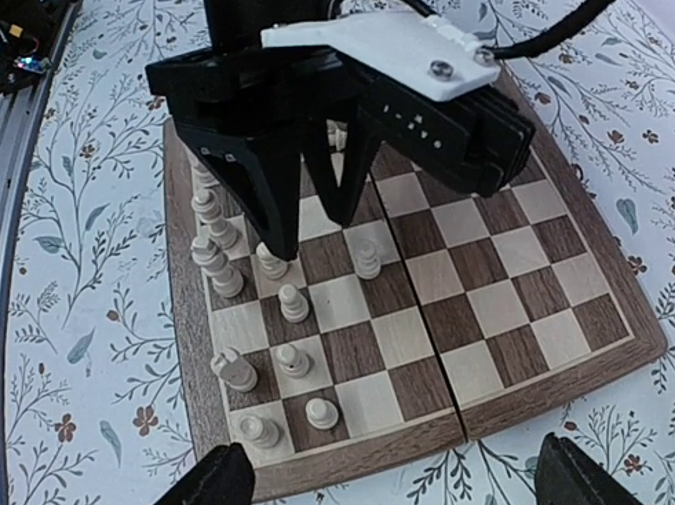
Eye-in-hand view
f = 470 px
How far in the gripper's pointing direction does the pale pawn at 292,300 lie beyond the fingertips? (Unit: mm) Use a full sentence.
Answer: The axial distance from the jaws to the pale pawn at 292,300 is 149 millimetres.
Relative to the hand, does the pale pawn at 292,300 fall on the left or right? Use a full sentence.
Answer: Aligning the TCP with the pale pawn at 292,300 requires a shift to the left.
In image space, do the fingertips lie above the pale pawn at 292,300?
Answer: No.
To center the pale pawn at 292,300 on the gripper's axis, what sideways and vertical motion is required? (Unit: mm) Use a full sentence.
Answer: Aligning the claw with the pale pawn at 292,300 in the gripper's own frame takes 51 millimetres to the left and 56 millimetres down.
